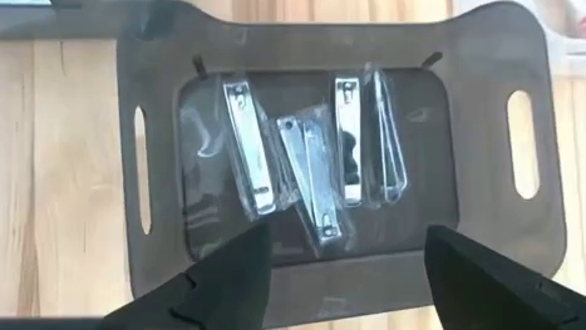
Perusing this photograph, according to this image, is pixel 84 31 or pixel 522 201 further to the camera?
pixel 84 31

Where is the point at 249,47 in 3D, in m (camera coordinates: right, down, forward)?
(-0.024, -0.066, 0.229)

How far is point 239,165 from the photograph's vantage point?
0.246 m

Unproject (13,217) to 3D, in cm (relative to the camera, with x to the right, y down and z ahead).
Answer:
(-15.3, 2.9, 23.2)

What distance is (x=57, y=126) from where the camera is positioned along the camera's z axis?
237 millimetres

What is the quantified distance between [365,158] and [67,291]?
0.620ft

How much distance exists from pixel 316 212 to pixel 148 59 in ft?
0.423

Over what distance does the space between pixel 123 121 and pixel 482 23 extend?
178 millimetres

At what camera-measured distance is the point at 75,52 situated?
24.1cm

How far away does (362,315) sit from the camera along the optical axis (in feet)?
0.826

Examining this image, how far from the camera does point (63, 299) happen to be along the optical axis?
0.761ft

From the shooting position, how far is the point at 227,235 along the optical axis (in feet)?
0.801

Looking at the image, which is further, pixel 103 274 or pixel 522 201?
pixel 103 274

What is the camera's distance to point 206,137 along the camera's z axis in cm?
24.4

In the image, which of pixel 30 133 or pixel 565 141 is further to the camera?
pixel 565 141

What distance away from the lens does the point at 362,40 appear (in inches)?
8.88

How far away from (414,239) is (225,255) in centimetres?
20.1

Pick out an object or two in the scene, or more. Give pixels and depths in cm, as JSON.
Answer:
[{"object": "bin", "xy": [335, 161], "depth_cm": 25.4}]
